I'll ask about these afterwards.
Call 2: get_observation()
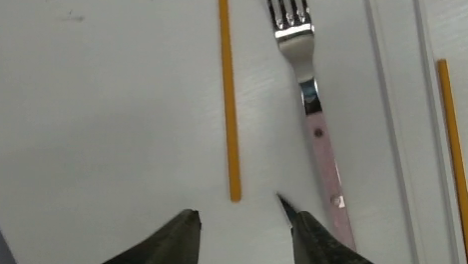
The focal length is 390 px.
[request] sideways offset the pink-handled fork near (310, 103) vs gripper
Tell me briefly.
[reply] Roughly 38 millimeters to the right.
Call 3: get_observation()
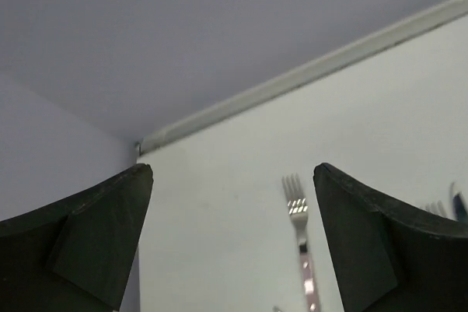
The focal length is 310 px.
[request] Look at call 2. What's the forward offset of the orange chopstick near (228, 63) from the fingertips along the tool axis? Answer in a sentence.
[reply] I'd say 130 millimeters.
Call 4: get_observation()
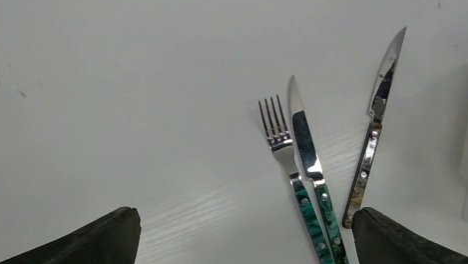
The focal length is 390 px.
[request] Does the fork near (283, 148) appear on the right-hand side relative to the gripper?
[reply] yes
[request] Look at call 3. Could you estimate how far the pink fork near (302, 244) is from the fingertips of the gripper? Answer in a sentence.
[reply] Distance is 290 millimeters.
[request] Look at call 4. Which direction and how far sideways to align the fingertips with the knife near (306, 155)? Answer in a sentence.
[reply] It comes to 53 millimeters to the right.
